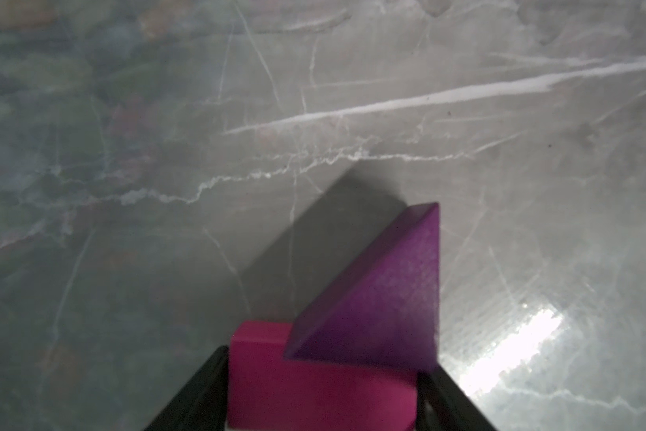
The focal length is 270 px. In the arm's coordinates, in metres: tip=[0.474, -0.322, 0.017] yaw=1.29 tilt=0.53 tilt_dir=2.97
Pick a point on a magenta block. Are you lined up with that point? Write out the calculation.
Magenta block: pixel (319, 392)
Going straight down, the gripper lands at: (328, 358)
Error right in the picture ~ -0.002 m
Error up in the picture ~ -0.002 m
Picture right, in the arm's axes = (cos(yaw), sin(yaw)) = (cos(1.29), sin(1.29)) = (0.277, 0.961)
Picture up, in the arm's axes = (-sin(yaw), cos(yaw)) = (-0.961, 0.277)
Move = error right * picture right + error up * picture up = -0.002 * (0.277, 0.961) + (-0.002) * (-0.961, 0.277) = (0.001, -0.002) m
Target = tip + move = (0.474, -0.322) + (0.001, -0.002) = (0.475, -0.324) m
Distance to move = sqrt(0.001**2 + (-0.002)**2) = 0.002 m
Lined up (within 0.02 m)? 0.002 < 0.02, so yes
